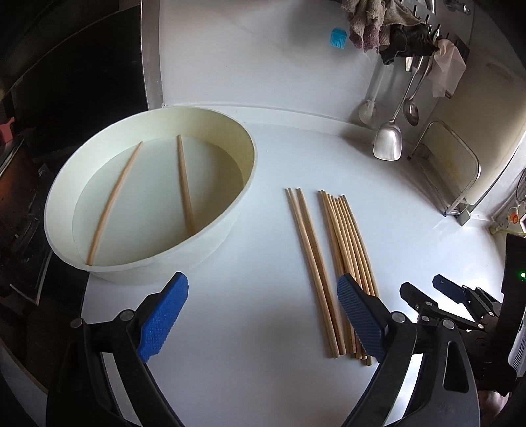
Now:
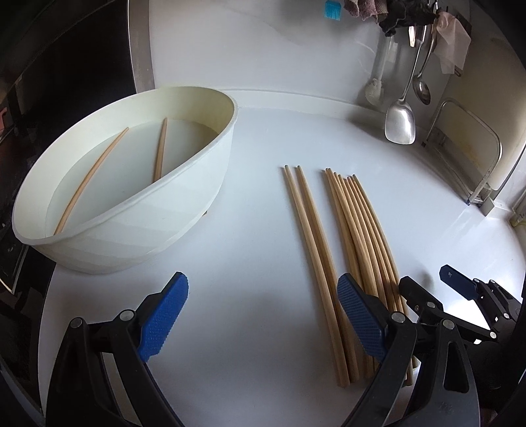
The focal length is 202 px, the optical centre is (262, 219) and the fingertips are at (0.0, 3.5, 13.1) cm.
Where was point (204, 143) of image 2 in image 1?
[223, 165]
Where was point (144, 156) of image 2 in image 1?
[167, 173]
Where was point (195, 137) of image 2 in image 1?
[211, 157]
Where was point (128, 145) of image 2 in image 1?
[147, 160]
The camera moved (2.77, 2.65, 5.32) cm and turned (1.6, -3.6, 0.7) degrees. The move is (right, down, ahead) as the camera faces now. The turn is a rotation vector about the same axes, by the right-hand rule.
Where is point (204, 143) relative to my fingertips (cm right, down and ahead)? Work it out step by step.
In image 1: (223, 165)
Lens distortion: too large to triangulate
Depth ≈ 22.7 cm
Right of the camera ≈ -7.1 cm
Down from the camera ≈ -9.2 cm
Offset = (right, down, depth) − fingertips = (-7.1, -9.2, 22.7) − (0.0, 3.5, 13.1) = (-7.1, -12.7, 9.6) cm
Between the fingers? no
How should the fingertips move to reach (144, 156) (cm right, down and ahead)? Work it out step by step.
In image 1: (167, 173)
Lens distortion: too large to triangulate
Depth ≈ 20.7 cm
Right of the camera ≈ -14.4 cm
Down from the camera ≈ -7.7 cm
Offset = (right, down, depth) − fingertips = (-14.4, -7.7, 20.7) − (0.0, 3.5, 13.1) = (-14.4, -11.2, 7.6) cm
Between the fingers? no
